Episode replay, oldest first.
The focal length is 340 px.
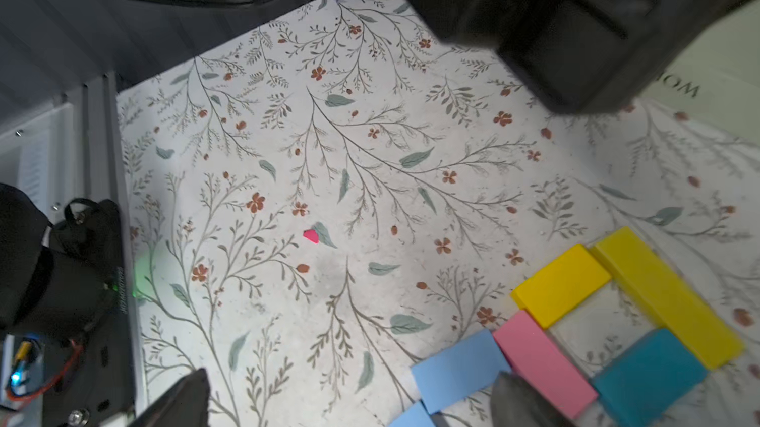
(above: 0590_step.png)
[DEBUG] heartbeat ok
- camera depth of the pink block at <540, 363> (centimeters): 22.0
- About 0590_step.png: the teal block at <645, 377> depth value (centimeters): 20.8
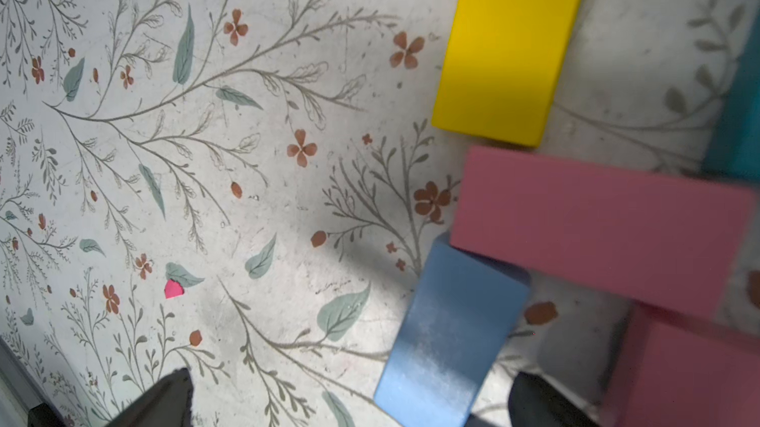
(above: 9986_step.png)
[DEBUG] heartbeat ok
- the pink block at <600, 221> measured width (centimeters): 2.9
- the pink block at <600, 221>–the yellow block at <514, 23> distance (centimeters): 5.2
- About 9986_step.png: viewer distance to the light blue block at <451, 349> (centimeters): 10.5
